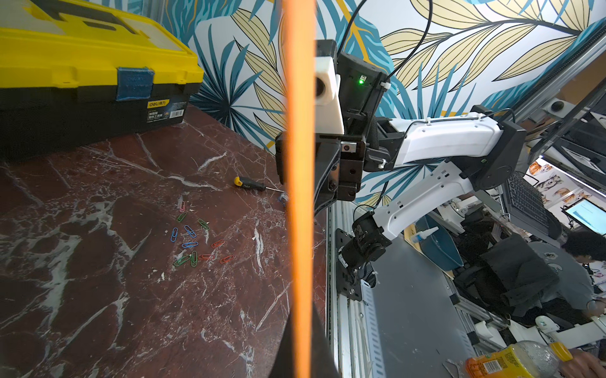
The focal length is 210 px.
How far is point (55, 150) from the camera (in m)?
0.359
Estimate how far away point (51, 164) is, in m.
0.349
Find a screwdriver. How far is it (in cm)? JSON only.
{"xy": [245, 183], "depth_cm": 55.2}
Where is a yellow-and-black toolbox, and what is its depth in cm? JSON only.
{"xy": [99, 76], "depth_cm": 33.3}
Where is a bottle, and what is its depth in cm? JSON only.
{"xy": [421, 235], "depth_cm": 86.9}
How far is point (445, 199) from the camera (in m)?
0.439
